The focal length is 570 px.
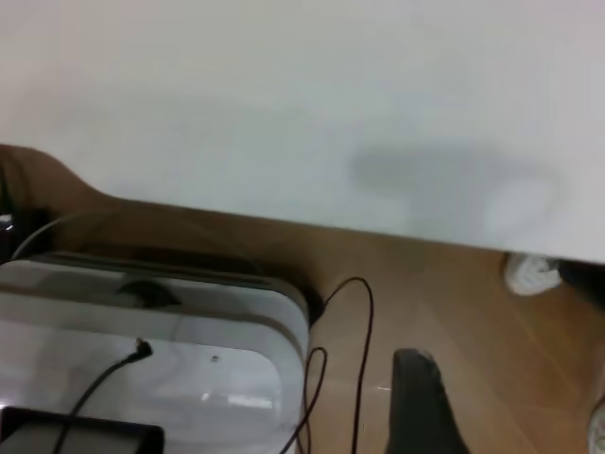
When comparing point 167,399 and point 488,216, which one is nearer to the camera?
point 488,216

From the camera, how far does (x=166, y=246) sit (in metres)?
1.202

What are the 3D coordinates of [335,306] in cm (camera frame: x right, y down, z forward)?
(8.0, 15.8, 121.3)

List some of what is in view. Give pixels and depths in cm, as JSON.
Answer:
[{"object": "white box", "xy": [189, 372], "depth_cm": 74.0}]

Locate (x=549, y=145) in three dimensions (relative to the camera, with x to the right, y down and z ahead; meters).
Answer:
(0.167, -0.057, 0.383)

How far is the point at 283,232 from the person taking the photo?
46.68 inches

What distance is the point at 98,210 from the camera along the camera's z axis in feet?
3.917

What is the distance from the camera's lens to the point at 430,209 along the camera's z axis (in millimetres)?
394

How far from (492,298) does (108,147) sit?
3.211 feet

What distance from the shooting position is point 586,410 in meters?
1.233

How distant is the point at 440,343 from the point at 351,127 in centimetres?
92.3

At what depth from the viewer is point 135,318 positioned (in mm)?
750

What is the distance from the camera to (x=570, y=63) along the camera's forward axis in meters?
0.374

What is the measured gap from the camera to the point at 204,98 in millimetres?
386

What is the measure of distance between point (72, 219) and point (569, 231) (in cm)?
103.7

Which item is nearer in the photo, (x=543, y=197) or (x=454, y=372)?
(x=543, y=197)

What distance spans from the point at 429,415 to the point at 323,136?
0.307 metres

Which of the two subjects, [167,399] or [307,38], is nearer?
[307,38]
